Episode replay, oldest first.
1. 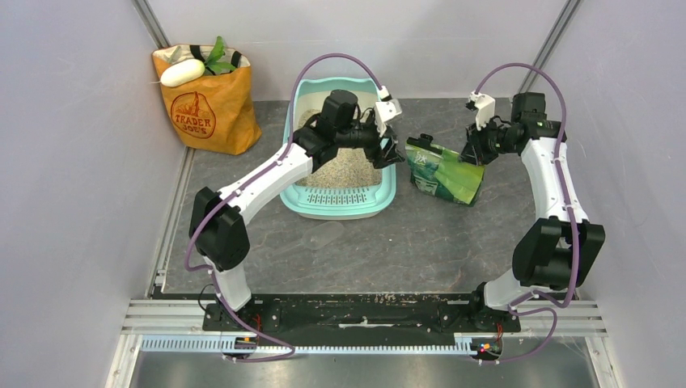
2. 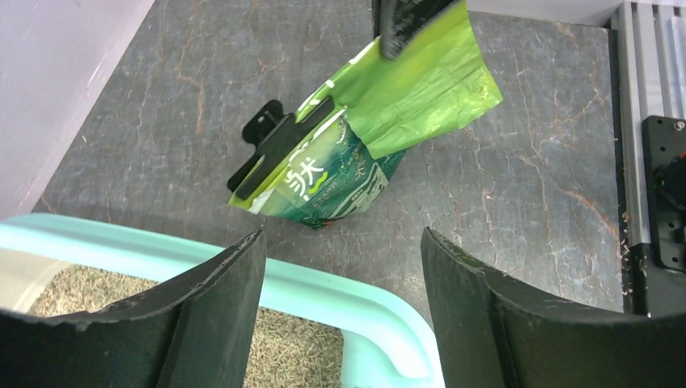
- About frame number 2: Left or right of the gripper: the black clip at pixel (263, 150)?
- left
